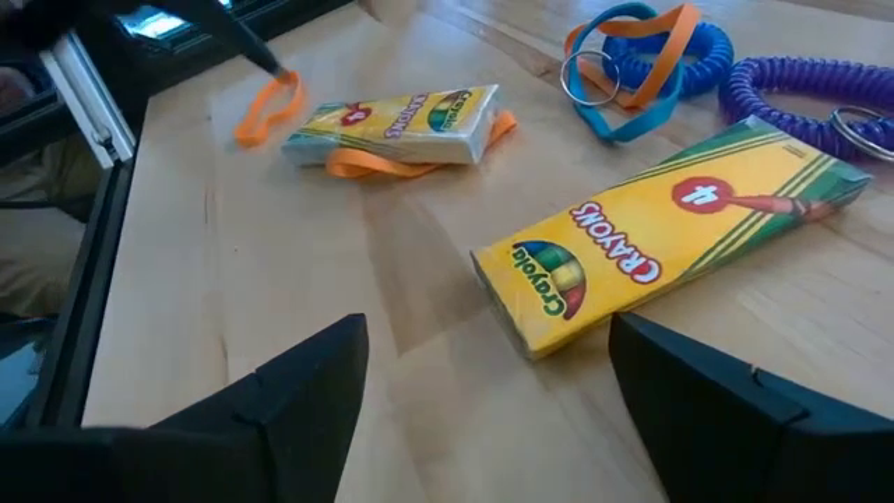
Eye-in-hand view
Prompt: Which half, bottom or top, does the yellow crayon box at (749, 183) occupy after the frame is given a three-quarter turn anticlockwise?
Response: Bottom.

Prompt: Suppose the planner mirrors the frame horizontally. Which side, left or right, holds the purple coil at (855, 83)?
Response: Left.

